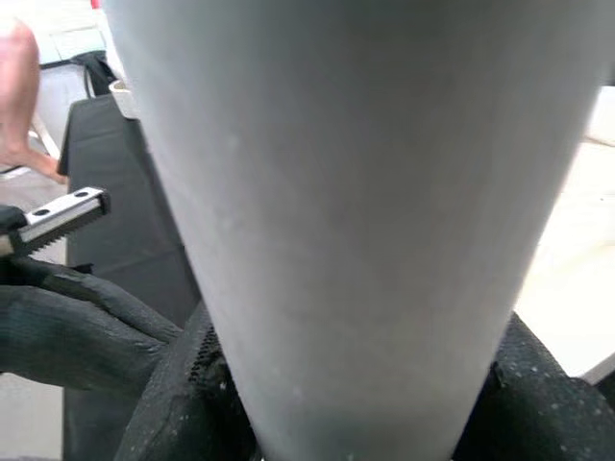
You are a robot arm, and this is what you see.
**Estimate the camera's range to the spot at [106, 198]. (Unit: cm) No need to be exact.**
Approximately 18 cm.

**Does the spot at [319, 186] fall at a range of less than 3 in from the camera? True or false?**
True.

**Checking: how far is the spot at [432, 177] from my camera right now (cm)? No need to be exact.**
It's 4 cm away.

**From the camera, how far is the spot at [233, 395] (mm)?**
Close to 61 mm.

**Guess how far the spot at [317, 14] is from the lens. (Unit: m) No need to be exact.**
Looks like 0.04 m.

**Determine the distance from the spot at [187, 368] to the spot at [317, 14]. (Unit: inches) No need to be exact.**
Somewhere around 2 in.

